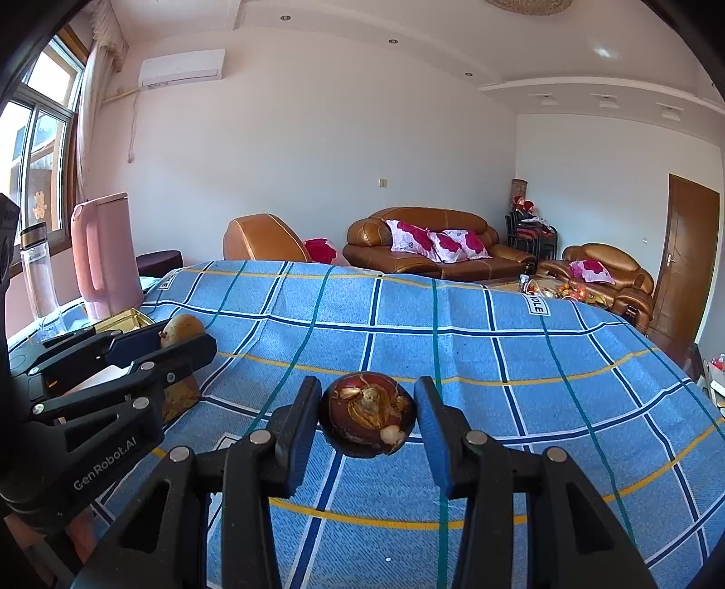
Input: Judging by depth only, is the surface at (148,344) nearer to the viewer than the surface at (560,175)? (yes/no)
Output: Yes
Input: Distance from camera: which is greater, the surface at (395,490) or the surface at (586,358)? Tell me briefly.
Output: The more distant is the surface at (586,358).
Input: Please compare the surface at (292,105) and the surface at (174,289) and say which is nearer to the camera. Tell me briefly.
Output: The surface at (174,289).
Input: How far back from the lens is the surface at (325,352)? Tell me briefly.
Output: It's about 31.6 cm away.
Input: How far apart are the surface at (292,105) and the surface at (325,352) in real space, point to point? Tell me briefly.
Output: approx 263.9 cm
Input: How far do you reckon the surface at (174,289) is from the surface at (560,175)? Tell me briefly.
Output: They're about 454.8 cm apart.
